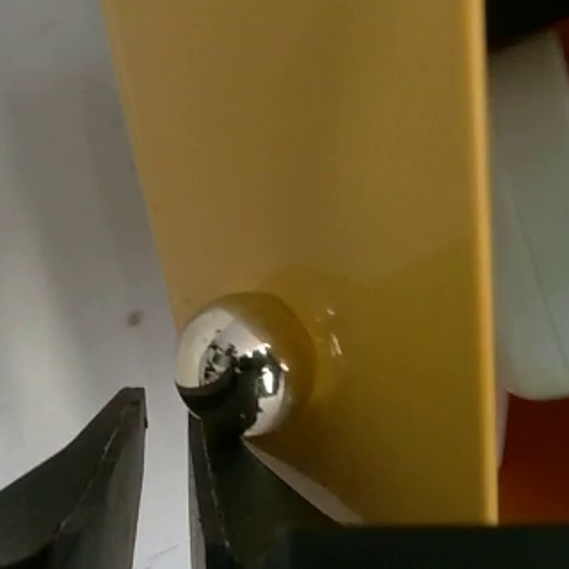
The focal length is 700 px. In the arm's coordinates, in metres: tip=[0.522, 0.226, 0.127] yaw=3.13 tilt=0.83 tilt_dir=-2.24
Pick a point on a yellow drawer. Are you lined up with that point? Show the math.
Yellow drawer: at (317, 120)
Spot straight below the gripper: (6, 308)
Offset right in the picture ≈ -0.002 m
Offset up in the picture ≈ 0.057 m
Picture right, in the arm's axes = (cos(yaw), sin(yaw)) = (cos(3.13), sin(3.13)) = (-1.000, 0.012)
Picture up, in the arm's axes = (-sin(yaw), cos(yaw)) = (-0.012, -1.000)
Move = offset right × picture right + offset up × picture up = -0.002 × (-1.000, 0.012) + 0.057 × (-0.012, -1.000) = (0.001, -0.057) m
Goal = tip + move = (0.522, 0.226) + (0.001, -0.057) = (0.523, 0.169) m
Length of the move = √(0.001² + (-0.057)²) = 0.057 m
Lined up (within 0.02 m)? 0.057 ≥ 0.02, so no
